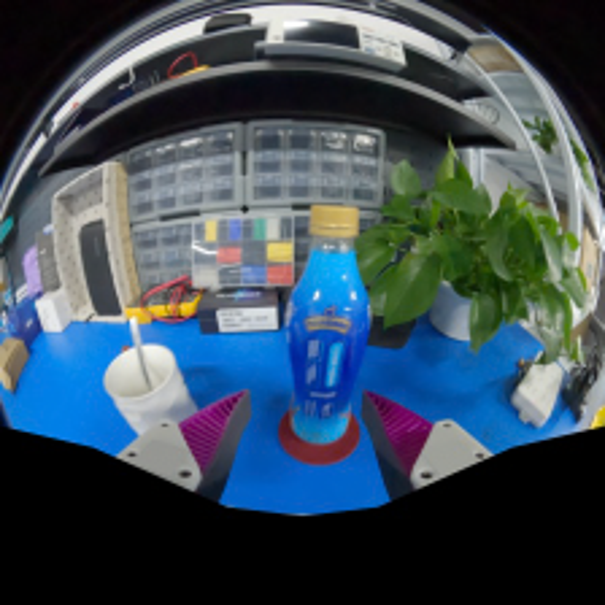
- distance point (187, 249) and point (474, 409)
(Unit: centimeters)
- 57.7 cm.
- distance point (317, 479) and point (155, 225)
(Unit: centimeters)
- 52.2 cm.
- distance point (395, 149) and point (309, 374)
(Unit: centimeters)
- 62.8 cm.
- Need depth of point (317, 479) from the camera. (Unit: centimeters)
- 17.4 cm.
- Report the depth value at point (309, 374). (Unit: centimeters)
- 16.0 cm.
